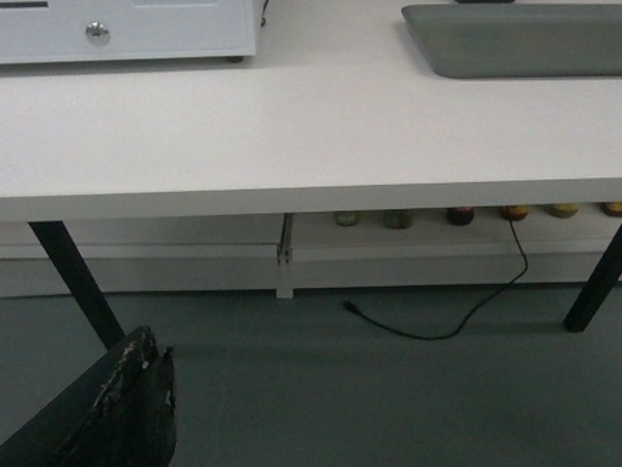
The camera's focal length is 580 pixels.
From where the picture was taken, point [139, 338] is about 9.4 centimetres away.
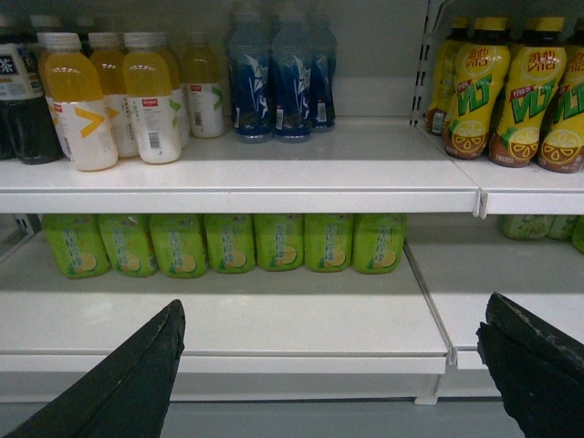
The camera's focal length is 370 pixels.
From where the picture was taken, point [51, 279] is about 74.3 centimetres away.
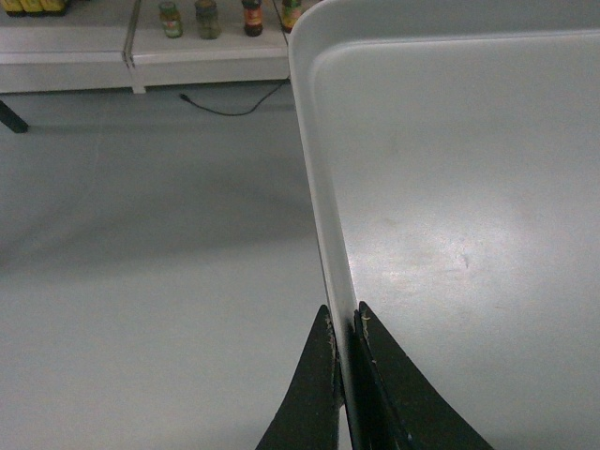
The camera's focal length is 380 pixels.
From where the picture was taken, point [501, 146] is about 13.2 centimetres away.
